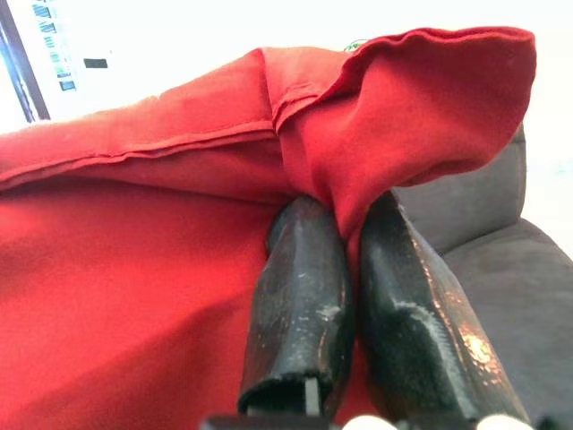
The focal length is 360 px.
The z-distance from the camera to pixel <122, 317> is 9 centimetres.
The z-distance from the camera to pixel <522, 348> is 49 centimetres.
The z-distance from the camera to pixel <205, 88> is 9 centimetres.
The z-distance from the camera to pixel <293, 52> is 9 centimetres.
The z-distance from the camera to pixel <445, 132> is 6 centimetres.
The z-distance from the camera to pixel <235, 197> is 10 centimetres.
